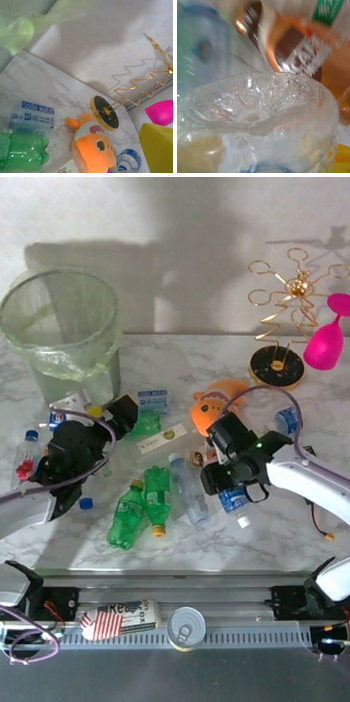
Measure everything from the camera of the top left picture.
Up/down (gripper camera) from the tool axis to the green bottle at x=19, y=149 - Down
the green bottle at x=19, y=149 L/R of the gripper - Left
the green bottle at x=19, y=149 camera depth - 21 centimetres
